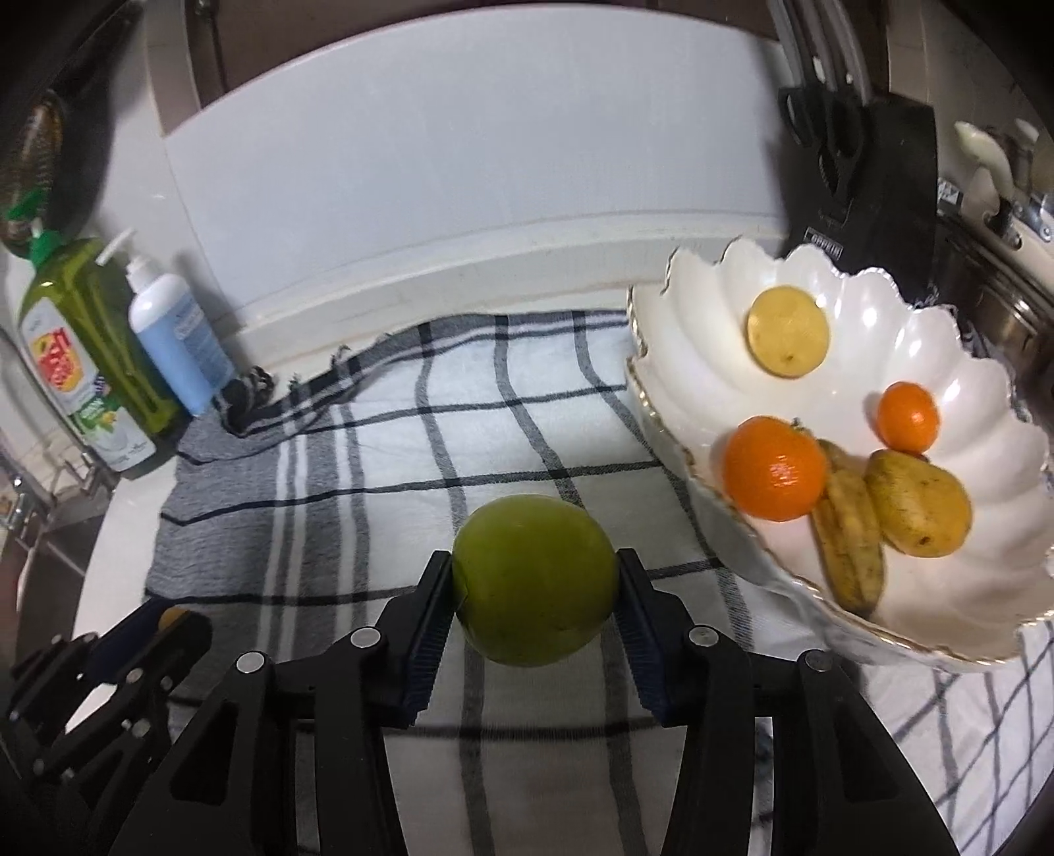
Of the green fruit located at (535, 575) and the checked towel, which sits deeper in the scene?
The checked towel.
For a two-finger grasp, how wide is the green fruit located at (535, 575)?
4.1 centimeters.
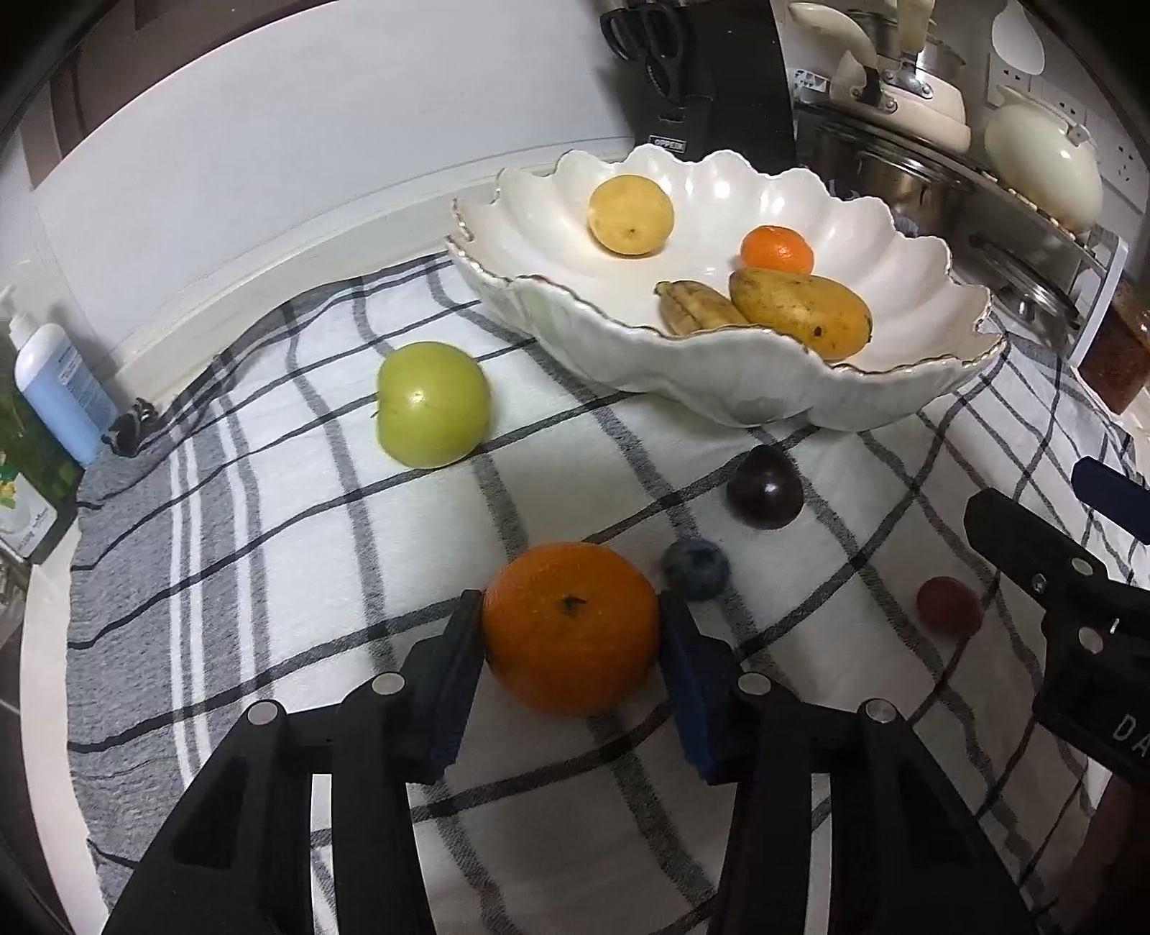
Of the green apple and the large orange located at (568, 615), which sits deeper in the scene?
The green apple.
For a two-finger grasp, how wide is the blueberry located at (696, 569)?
2.0 centimeters.
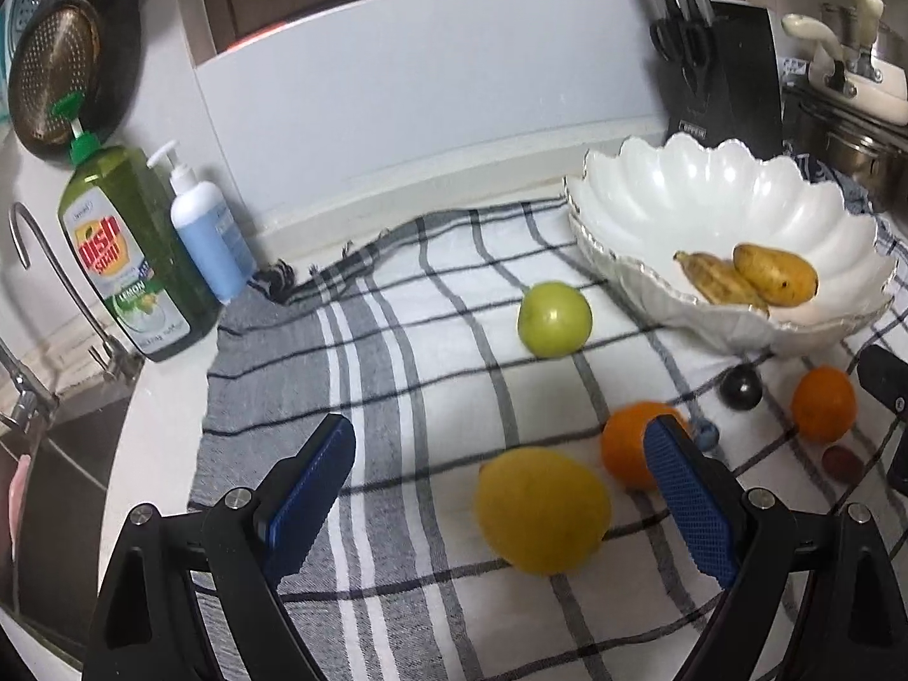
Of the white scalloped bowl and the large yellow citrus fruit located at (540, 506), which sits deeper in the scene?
The white scalloped bowl.
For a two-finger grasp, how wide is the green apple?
4.6 centimeters.
